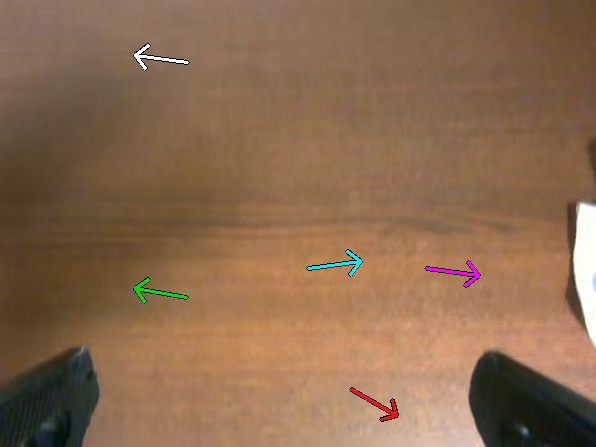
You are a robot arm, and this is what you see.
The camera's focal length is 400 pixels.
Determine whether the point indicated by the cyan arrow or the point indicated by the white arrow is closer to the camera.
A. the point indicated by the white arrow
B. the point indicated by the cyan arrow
B
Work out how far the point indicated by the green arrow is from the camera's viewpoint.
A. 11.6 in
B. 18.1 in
A
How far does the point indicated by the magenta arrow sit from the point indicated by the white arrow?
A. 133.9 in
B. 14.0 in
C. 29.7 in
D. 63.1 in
B
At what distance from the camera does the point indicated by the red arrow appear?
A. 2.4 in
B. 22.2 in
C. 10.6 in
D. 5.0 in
C
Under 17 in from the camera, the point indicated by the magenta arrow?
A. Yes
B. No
A
